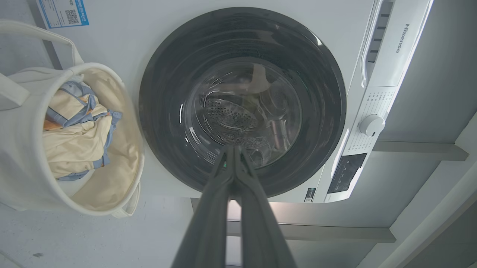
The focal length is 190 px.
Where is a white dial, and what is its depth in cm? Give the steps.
Pixel: (371, 124)
Edges: (365, 134), (379, 116)
Span in pixels = sqrt((379 - 365)^2 + (134 - 116)^2) = 23 px
Actual span ≈ 5.2 cm
Distance = focal length * actual span / span in pixels = 190 * 5.2 / 23 = 43.0 cm
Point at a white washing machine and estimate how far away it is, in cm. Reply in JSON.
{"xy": [123, 33], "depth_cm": 38.8}
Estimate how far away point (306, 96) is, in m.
0.408
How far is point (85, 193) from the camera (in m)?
0.406
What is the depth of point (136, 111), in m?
0.482
